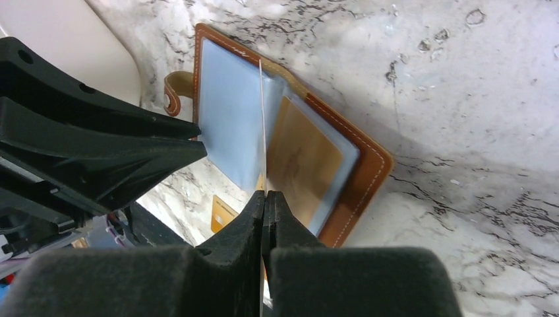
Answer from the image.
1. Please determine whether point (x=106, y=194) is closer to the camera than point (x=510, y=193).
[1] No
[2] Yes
1
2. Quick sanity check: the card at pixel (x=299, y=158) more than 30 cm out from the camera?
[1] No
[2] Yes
1
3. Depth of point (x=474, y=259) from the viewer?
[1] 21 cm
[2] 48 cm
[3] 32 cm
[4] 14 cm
4
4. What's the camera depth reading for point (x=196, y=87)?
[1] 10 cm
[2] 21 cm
2
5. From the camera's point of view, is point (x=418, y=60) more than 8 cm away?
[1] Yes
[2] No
1
